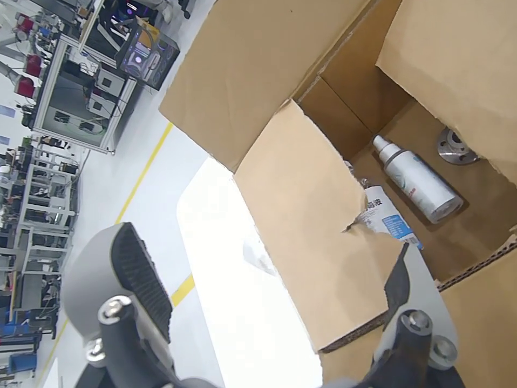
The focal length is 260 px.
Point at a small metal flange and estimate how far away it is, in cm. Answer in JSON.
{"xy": [455, 147], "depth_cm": 28.6}
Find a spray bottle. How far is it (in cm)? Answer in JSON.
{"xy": [417, 181], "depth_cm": 28.5}
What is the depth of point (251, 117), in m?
0.298
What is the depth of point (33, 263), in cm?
434.7
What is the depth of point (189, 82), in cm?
29.9
